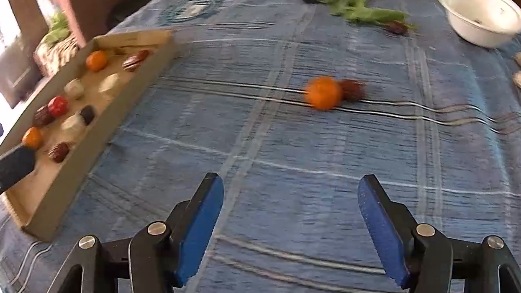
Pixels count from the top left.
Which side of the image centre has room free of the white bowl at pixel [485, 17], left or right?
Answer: Left
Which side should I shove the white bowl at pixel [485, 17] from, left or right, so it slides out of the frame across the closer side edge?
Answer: Left
